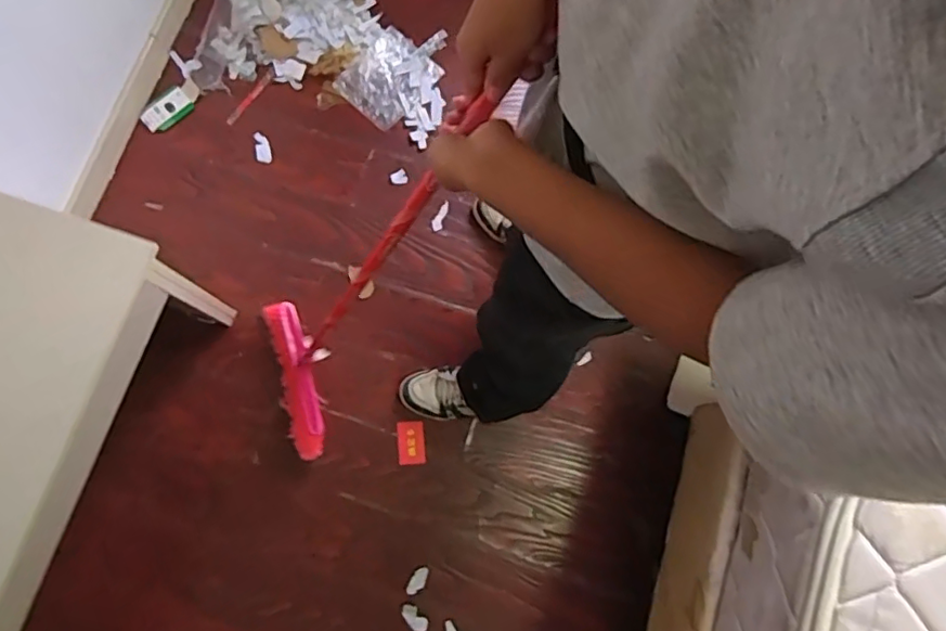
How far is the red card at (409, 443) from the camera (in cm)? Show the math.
Edge pixels: (409, 421), (412, 466)
Actual size: about 9.2 cm
Apparent size = sqrt((412 - 409)^2 + (466 - 421)^2) = 45 px
Focal length: about 620 px
Depth = focal length * actual size / apparent size = 620 * 9.2 / 45 = 126.8 cm
